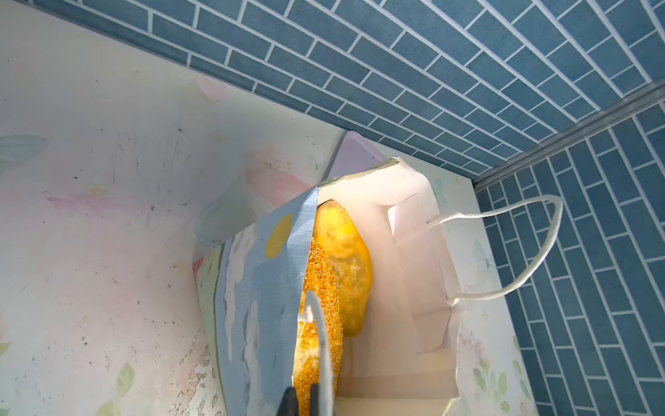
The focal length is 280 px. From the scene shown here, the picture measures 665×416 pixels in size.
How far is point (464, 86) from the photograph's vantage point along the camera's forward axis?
635 millimetres

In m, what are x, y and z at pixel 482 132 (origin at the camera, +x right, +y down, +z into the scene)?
(0.376, -0.175, 0.776)

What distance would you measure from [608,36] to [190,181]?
767 mm

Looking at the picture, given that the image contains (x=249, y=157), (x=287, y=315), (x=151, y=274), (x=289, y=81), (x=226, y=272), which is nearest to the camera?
(x=287, y=315)

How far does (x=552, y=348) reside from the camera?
0.749 m

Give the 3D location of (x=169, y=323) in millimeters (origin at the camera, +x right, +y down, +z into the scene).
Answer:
(-207, 136, 321)

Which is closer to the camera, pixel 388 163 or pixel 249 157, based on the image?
pixel 388 163

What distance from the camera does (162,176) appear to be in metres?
0.391

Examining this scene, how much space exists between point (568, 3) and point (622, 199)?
46.8cm

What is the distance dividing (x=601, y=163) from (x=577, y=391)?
0.521 metres

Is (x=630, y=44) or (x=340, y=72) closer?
(x=340, y=72)

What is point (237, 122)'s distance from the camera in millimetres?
508

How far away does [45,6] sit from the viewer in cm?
38.6

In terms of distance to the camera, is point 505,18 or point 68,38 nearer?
point 68,38

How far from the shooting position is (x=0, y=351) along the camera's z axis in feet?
0.751

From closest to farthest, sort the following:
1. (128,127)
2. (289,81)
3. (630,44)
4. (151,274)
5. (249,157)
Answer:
(151,274)
(128,127)
(249,157)
(289,81)
(630,44)

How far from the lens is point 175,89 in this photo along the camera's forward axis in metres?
0.461

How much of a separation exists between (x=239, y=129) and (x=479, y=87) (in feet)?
1.655

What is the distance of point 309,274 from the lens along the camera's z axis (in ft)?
0.666

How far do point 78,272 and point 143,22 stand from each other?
1.185 feet

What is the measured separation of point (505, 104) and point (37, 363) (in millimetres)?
906

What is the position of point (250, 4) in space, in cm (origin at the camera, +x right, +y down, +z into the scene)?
(-12.6, -28.2, 43.7)

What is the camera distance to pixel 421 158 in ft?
2.794
